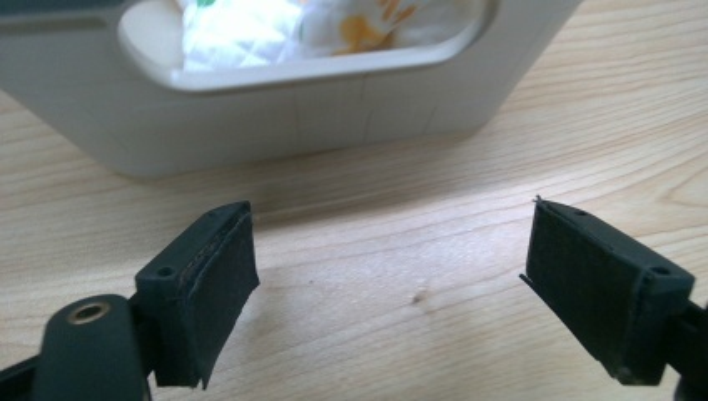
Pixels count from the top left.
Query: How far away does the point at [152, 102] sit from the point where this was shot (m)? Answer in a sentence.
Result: The distance between the lens and the point at [152, 102] is 0.096 m.
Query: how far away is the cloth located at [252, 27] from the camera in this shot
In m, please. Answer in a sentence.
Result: Seen from the camera, the cloth located at [252, 27] lies at a depth of 0.137 m.
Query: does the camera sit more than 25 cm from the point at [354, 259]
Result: no
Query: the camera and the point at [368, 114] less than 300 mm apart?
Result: yes
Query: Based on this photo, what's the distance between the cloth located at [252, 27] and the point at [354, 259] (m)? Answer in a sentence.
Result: The segment joining the cloth located at [252, 27] and the point at [354, 259] has a length of 0.096 m.
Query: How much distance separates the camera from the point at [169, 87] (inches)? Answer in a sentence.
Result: The point at [169, 87] lies at roughly 3.6 in from the camera.
